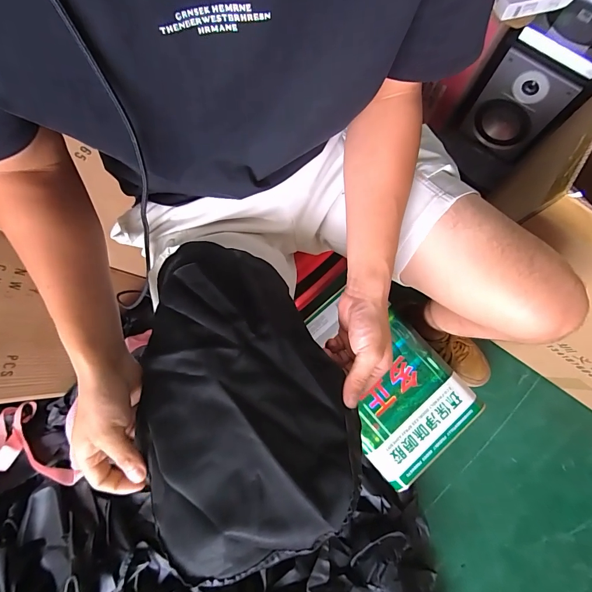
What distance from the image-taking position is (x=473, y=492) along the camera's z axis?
812mm

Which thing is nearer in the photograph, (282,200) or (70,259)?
(70,259)

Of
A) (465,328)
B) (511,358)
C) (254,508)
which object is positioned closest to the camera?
(254,508)

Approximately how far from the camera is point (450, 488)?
0.822 meters

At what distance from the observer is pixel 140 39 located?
9.17 inches

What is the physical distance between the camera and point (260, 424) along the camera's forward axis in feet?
1.118

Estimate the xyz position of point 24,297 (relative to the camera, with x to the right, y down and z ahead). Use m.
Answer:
(-0.484, 0.002, 0.638)

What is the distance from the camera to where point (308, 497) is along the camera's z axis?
0.322m

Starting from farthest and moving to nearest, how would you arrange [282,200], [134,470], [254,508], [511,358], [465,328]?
[511,358] → [465,328] → [282,200] → [134,470] → [254,508]

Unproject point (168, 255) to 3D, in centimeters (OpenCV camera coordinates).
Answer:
(-15.7, -5.2, 43.6)

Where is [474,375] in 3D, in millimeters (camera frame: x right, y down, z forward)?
(428, 190, 814)

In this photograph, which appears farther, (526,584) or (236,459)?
(526,584)

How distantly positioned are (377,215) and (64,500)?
30.24 inches

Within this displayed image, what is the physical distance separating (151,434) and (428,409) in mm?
491

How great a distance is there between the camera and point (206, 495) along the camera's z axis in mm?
325

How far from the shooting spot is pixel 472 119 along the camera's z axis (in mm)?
779

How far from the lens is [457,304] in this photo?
0.434 meters

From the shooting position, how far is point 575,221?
41.9cm

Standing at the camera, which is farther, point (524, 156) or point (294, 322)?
point (524, 156)

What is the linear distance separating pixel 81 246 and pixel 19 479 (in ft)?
2.036

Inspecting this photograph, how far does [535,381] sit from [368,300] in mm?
720

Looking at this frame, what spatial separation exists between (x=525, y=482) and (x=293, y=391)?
31.11 inches

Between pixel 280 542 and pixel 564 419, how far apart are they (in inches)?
33.55
